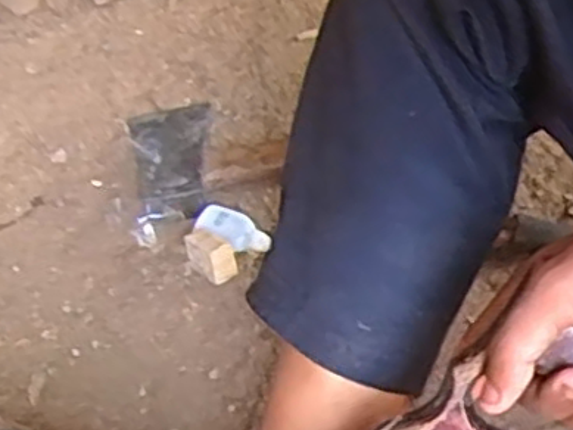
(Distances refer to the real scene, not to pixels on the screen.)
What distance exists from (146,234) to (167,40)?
0.689 ft

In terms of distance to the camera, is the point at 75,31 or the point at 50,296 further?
the point at 75,31

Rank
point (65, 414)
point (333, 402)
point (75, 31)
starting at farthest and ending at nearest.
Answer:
1. point (75, 31)
2. point (65, 414)
3. point (333, 402)

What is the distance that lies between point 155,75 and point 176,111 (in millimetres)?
53

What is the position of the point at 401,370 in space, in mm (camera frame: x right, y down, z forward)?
(58, 78, 427)

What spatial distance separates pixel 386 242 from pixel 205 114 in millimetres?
380

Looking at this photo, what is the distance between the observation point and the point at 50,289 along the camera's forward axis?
70.0 centimetres

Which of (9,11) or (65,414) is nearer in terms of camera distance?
(65,414)

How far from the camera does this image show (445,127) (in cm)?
42.1

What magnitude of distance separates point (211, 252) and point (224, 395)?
0.363 feet

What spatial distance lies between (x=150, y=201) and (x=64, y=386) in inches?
6.27

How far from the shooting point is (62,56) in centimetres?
80.8

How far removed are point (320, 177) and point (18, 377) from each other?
0.339 meters

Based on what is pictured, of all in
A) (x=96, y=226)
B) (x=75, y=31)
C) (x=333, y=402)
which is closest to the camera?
(x=333, y=402)

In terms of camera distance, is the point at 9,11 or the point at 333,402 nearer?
the point at 333,402

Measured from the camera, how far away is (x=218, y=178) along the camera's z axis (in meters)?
0.719

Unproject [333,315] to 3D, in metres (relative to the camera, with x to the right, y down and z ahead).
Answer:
(0.023, 0.050, 0.425)

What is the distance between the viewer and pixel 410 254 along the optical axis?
42.3 centimetres

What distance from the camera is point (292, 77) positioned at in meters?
0.795

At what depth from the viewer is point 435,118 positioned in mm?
421

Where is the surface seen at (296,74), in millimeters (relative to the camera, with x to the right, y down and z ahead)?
(10, -131, 799)

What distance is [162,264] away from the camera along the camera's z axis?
0.702 m

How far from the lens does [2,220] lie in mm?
731
